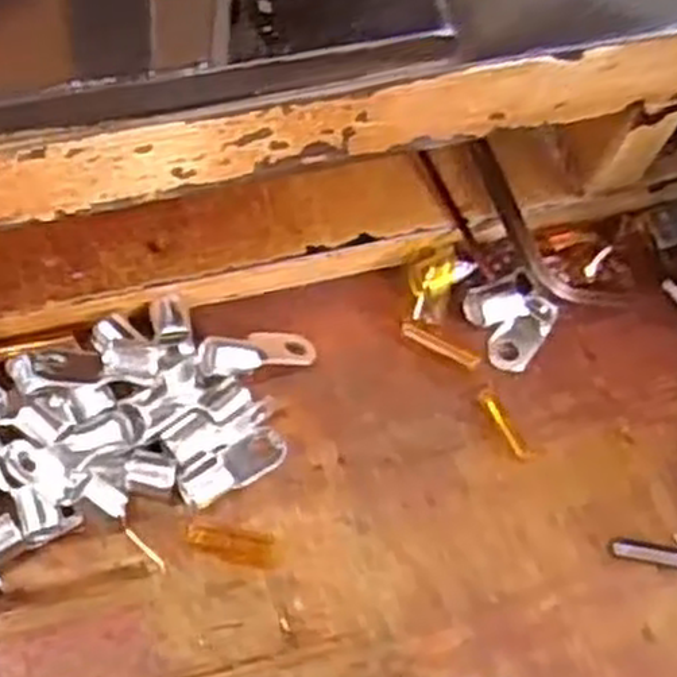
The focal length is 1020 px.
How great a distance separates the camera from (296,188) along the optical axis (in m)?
0.298

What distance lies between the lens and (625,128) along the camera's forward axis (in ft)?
0.934

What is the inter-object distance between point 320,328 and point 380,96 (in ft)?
0.268

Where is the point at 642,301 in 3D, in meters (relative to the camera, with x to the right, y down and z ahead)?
(0.089, -0.010, 0.316)

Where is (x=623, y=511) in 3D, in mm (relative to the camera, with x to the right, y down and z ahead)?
(77, 48, 284)

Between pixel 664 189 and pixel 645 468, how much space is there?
86 millimetres

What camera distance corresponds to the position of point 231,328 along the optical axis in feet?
0.961

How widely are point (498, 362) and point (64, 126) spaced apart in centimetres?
14.4

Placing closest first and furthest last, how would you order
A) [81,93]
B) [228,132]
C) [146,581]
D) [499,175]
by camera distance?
[81,93]
[228,132]
[146,581]
[499,175]

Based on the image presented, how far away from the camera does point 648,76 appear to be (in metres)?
0.263

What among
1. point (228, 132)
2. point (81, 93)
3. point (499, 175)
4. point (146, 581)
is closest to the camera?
point (81, 93)

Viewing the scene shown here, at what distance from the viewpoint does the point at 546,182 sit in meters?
0.312

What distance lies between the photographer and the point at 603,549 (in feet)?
0.910

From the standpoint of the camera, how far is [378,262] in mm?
303

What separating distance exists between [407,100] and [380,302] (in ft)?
0.260

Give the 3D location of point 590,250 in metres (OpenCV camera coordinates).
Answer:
(0.073, -0.025, 0.313)

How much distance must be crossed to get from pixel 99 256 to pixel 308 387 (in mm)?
69

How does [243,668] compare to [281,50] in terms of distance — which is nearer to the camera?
[281,50]

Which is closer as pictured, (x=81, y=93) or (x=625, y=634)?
(x=81, y=93)

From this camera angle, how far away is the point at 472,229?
302mm

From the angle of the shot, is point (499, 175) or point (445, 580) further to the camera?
point (499, 175)

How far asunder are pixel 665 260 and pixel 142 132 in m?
0.175

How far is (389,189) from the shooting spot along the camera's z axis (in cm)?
30.2
